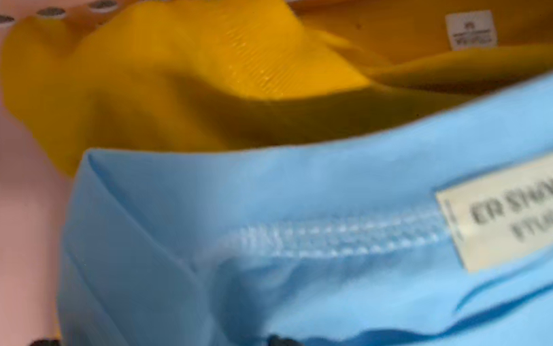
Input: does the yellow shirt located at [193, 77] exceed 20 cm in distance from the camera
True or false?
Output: false
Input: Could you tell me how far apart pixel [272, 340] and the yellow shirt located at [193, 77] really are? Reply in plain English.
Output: Pixel [272, 340] and the yellow shirt located at [193, 77] sit about 6.0 cm from each other.
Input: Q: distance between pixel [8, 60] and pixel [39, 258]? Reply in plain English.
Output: As the crow flies, pixel [8, 60] to pixel [39, 258] is 6.8 cm.
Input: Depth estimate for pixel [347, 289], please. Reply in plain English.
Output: Pixel [347, 289] has a depth from the camera of 10.5 cm.
